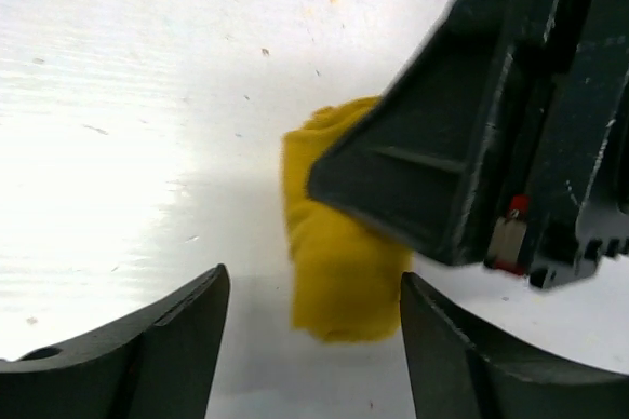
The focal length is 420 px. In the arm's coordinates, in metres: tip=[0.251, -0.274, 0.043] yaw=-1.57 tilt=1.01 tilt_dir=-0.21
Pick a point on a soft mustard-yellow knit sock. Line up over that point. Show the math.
Soft mustard-yellow knit sock: at (349, 269)
Going straight down, the gripper lands at: (313, 279)
Error right in the image ≈ 0.011 m
Error up in the image ≈ 0.003 m
Image right, in the arm's axes = (cos(yaw), sin(yaw)) = (cos(-1.57), sin(-1.57)) = (0.001, -1.000)
Image up, in the arm's axes = (-sin(yaw), cos(yaw)) = (1.000, 0.001)
Move = error right × image right + error up × image up = 0.011 × (0.001, -1.000) + 0.003 × (1.000, 0.001) = (0.003, -0.011) m
Target = tip + move = (0.251, -0.274) + (0.003, -0.011) = (0.254, -0.285) m
Length of the move = √(0.003² + (-0.011)²) = 0.011 m
Already lined up (within 0.02 m)? 0.011 < 0.02, so yes
